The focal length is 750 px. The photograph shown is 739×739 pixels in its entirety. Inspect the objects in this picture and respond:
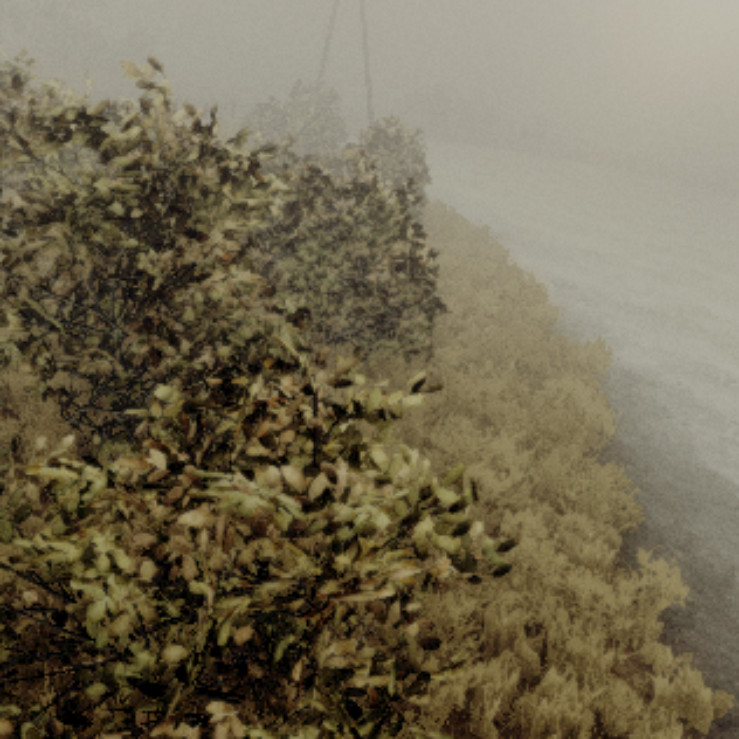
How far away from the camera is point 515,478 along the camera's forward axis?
8125mm

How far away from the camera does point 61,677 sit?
18.1 feet

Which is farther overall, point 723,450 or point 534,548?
point 723,450

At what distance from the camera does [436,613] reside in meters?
5.84

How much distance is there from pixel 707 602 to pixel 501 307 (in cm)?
738

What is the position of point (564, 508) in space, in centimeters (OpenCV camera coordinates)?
(206, 137, 810)

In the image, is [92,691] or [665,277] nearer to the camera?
[92,691]

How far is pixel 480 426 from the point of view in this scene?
31.7 ft

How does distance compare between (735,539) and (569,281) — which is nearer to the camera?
(735,539)

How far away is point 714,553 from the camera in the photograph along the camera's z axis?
27.5ft

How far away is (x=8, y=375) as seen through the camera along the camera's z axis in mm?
8145

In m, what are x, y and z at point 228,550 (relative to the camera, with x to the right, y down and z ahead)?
(-0.53, 0.66, 3.05)

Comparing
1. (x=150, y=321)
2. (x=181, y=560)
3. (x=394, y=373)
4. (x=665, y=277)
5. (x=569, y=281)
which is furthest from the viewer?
(x=665, y=277)

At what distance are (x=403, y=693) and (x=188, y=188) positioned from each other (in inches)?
162

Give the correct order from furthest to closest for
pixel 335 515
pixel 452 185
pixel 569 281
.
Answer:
pixel 452 185
pixel 569 281
pixel 335 515

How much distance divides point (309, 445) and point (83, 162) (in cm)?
801

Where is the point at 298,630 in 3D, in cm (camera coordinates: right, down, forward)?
(-37, 136, 438)

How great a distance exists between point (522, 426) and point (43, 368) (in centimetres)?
590

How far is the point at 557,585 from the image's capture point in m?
6.62

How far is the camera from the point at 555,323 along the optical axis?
594 inches

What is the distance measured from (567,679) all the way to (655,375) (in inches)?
332
